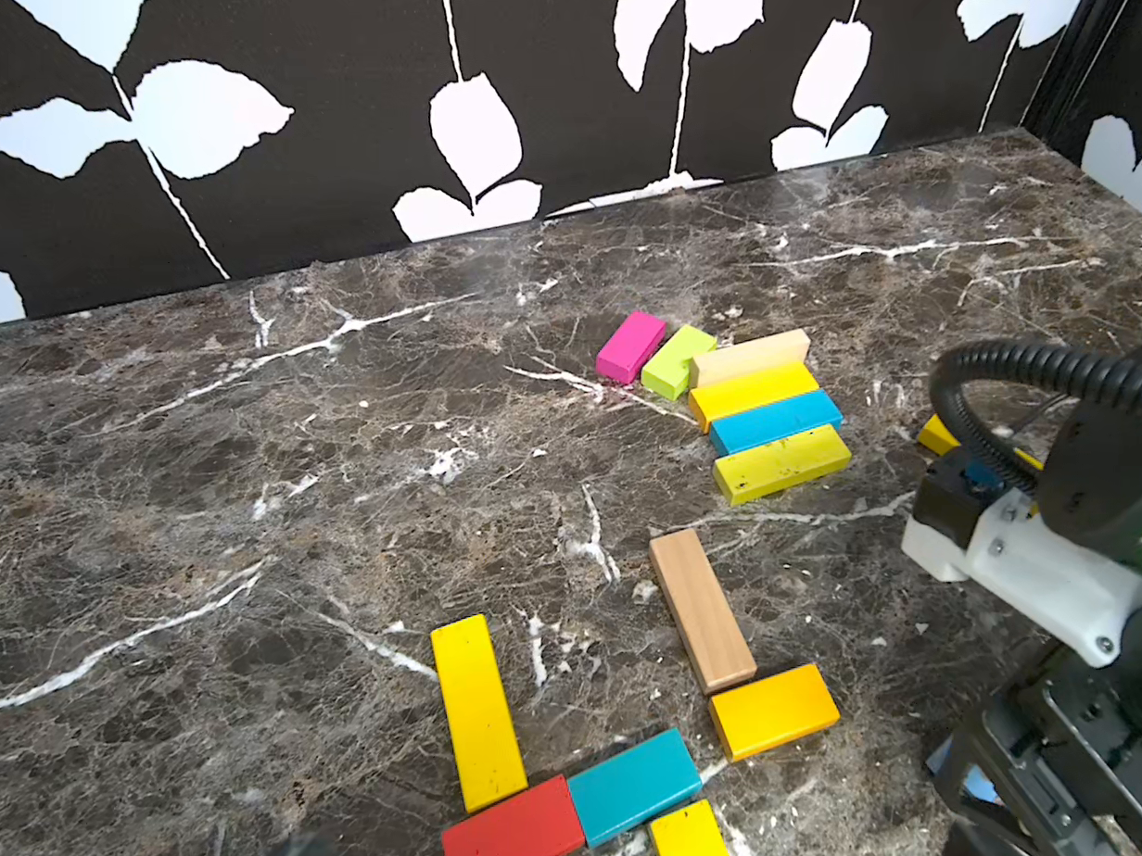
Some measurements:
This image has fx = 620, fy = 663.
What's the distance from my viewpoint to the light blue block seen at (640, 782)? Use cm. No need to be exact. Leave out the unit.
29
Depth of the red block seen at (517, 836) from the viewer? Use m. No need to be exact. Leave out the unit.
0.28
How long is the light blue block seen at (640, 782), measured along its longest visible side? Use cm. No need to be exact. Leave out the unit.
6
